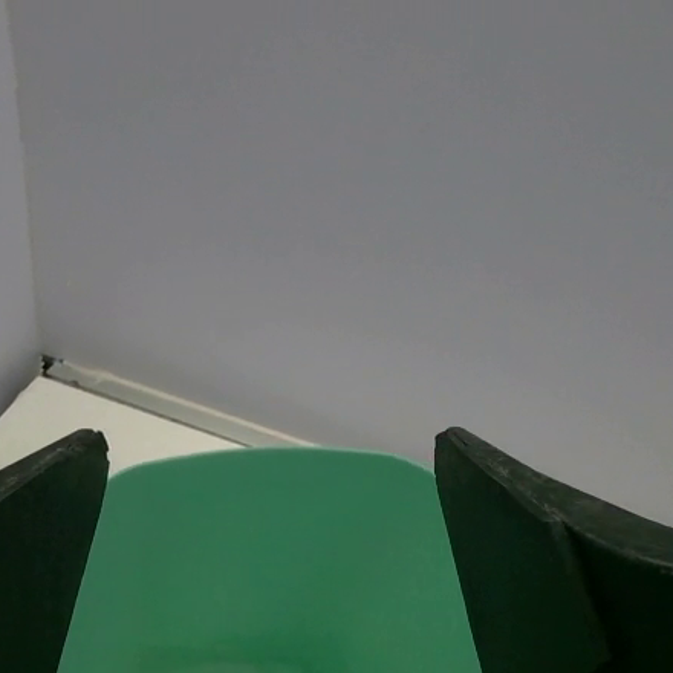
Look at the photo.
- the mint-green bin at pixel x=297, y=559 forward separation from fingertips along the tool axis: 2 inches.
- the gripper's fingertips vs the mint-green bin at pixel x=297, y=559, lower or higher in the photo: Higher.
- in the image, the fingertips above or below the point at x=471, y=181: Below.
